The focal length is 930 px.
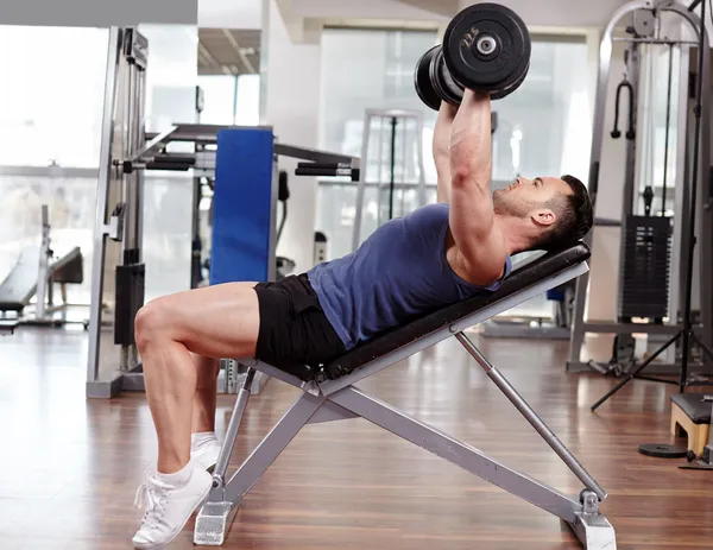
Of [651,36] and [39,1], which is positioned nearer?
[651,36]

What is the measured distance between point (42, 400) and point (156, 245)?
3350 millimetres

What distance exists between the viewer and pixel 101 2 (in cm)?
634

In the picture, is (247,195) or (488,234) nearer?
(488,234)

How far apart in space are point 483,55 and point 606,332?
3209mm

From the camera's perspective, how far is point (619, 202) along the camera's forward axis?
6891 millimetres

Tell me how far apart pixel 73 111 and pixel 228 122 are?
2.07 meters

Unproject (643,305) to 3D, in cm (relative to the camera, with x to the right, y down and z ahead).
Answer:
(142, 15, 461)

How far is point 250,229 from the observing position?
3.47m

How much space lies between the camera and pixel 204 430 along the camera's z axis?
2107 mm

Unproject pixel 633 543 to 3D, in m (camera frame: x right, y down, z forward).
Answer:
(0.63, 0.61, 2.12)

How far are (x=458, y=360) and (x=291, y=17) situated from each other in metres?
3.39

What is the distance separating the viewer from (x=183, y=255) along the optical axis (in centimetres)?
677

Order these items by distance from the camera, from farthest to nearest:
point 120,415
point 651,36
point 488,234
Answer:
point 651,36 > point 120,415 > point 488,234

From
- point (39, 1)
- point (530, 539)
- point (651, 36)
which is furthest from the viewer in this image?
point (39, 1)

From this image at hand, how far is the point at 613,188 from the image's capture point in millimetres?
6926

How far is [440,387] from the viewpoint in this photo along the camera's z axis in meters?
4.12

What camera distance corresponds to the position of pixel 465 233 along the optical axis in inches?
69.9

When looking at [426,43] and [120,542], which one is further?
[426,43]

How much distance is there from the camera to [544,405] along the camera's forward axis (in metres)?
3.75

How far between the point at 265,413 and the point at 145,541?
159 cm

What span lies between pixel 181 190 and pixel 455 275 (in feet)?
16.6

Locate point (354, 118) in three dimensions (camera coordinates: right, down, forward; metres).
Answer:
(-0.01, -1.26, 7.45)
